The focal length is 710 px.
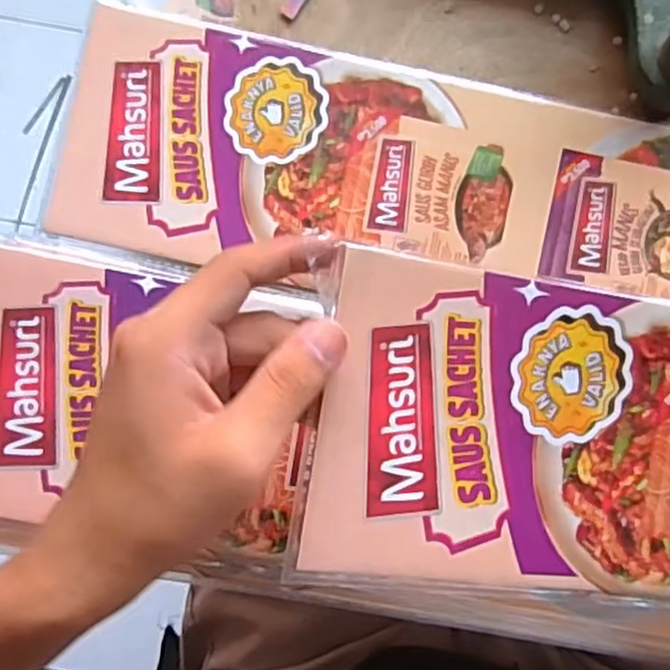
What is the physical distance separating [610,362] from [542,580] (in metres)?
0.096

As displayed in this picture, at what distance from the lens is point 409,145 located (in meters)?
0.382

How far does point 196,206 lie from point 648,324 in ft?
0.772

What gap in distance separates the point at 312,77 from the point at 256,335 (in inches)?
7.13

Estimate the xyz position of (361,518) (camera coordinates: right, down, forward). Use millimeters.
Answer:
(12, 72, 280)

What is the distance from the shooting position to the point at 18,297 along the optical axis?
355 millimetres

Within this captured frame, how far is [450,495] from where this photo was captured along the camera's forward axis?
286 mm

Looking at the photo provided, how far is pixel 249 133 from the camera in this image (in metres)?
0.386

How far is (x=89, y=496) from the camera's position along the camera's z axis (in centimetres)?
24.8

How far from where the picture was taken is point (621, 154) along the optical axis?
0.374 m

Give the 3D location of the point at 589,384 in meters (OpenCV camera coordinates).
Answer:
(0.109, 0.021, 0.293)

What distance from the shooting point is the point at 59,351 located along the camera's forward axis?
352 mm

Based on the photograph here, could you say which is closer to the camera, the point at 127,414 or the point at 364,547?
the point at 127,414

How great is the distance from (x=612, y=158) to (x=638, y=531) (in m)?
0.196

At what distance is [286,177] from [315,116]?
1.44 inches

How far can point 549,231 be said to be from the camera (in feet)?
1.235

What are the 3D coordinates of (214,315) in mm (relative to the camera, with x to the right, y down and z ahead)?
(-41, -7, 253)

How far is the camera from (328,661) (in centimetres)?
42.9

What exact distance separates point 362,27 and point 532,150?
11.6 cm
